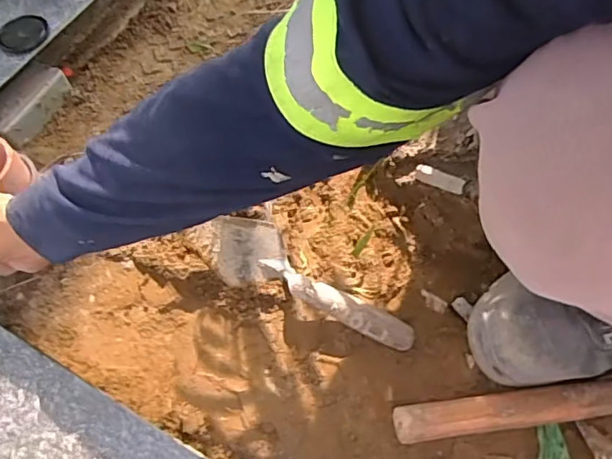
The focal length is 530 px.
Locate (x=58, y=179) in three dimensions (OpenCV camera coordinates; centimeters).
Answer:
(-17.8, -3.6, 37.2)

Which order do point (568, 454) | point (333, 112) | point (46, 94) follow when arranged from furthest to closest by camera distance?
point (46, 94) → point (568, 454) → point (333, 112)

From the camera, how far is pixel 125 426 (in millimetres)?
422

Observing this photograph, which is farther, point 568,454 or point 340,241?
point 340,241

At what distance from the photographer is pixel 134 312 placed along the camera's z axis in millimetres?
571

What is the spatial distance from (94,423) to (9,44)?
49.3 cm

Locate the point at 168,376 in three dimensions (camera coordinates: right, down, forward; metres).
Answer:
(-0.141, 0.150, 0.540)

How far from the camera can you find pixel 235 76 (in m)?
0.286

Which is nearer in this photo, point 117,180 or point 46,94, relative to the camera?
point 117,180

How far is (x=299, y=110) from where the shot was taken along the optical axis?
25.6 centimetres

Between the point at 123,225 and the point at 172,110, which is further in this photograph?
the point at 123,225

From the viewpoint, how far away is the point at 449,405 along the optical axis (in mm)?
493

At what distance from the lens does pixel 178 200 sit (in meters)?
0.341

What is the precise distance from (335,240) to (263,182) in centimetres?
28.2

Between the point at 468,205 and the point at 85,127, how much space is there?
0.496 metres

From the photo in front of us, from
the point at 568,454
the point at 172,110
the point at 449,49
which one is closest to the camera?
the point at 449,49

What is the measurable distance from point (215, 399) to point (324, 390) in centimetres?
10.9

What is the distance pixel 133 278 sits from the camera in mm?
590

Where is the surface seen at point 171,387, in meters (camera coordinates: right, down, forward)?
(-0.136, 0.160, 0.533)

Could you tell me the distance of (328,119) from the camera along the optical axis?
0.823ft

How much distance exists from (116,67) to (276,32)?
1.913ft

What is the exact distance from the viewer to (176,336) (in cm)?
55.7

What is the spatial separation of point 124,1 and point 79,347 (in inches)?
22.21
